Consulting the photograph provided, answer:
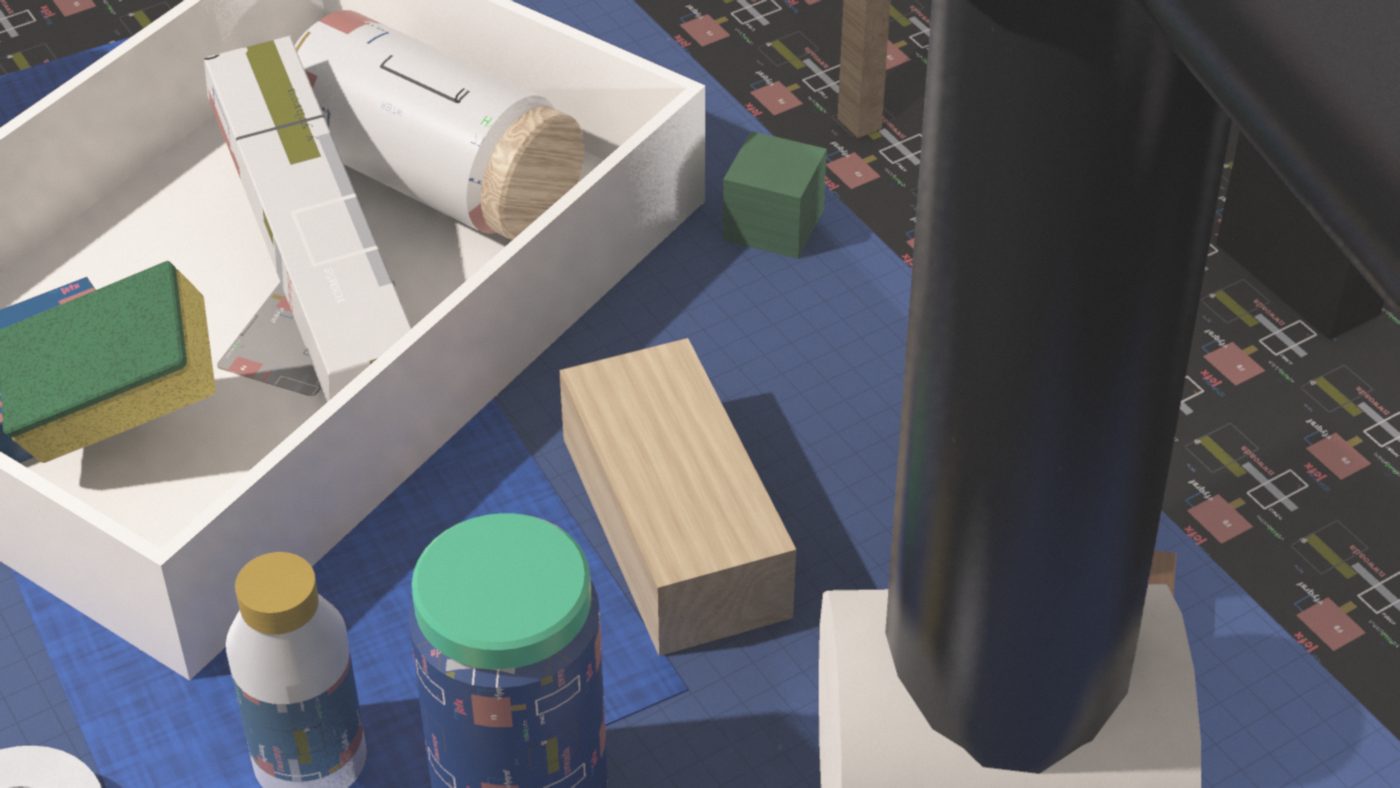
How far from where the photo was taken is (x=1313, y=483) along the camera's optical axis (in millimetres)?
2340

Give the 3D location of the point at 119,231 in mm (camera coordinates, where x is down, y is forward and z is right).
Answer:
(-83, 1198, -295)

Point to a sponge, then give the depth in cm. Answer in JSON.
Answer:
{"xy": [105, 362], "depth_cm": 103.2}

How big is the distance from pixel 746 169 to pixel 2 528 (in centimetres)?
39.8

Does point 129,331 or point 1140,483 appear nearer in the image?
point 1140,483

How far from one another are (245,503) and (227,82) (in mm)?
260

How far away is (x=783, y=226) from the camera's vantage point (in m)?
1.177

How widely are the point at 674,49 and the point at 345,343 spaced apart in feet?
1.047

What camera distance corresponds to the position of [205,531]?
96.4 cm

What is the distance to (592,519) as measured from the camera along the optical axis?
3.498ft

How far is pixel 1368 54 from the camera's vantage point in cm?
49.4

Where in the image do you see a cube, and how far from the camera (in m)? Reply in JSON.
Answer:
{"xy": [774, 194], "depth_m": 1.165}

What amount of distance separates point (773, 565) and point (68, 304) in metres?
0.339

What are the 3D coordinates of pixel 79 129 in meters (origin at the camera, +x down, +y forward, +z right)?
(-0.132, 1.180, -0.311)

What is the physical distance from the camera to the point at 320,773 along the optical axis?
0.945 meters

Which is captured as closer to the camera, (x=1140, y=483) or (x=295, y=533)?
(x=1140, y=483)

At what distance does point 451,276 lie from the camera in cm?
117.4

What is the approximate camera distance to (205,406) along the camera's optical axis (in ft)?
3.645

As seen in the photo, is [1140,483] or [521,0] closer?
[1140,483]
